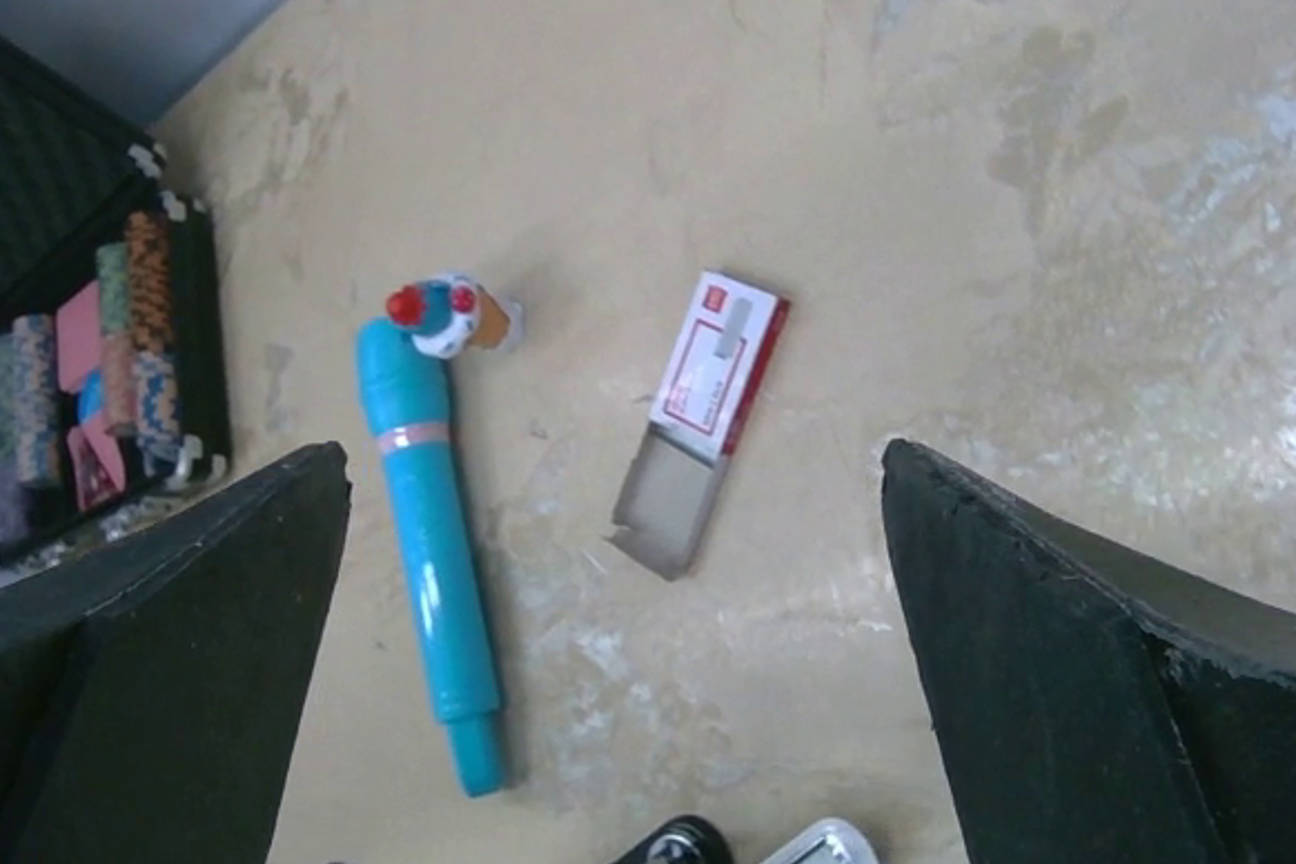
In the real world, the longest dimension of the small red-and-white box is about 12.8 cm.
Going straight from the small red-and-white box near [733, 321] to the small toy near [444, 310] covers 13.3 cm.
